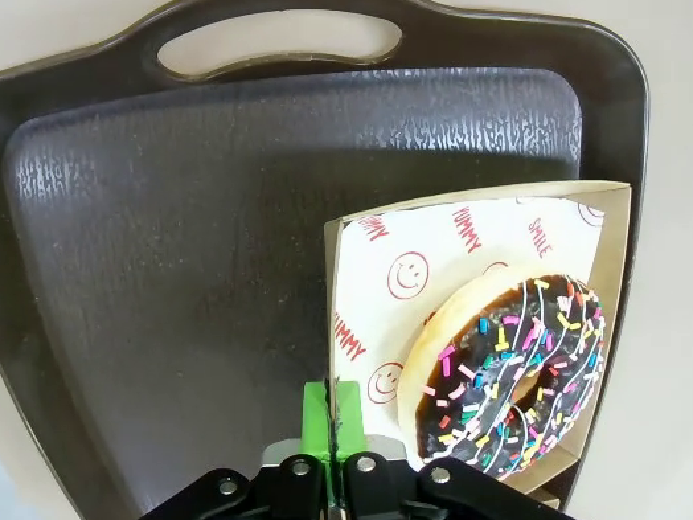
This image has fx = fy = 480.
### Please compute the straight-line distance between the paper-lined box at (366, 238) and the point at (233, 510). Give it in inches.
3.3 in.

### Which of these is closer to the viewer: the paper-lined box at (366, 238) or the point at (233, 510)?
The point at (233, 510).

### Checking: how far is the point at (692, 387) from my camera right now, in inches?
10.8 in.

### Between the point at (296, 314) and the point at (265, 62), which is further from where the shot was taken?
The point at (296, 314).

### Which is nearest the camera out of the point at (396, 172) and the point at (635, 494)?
The point at (396, 172).

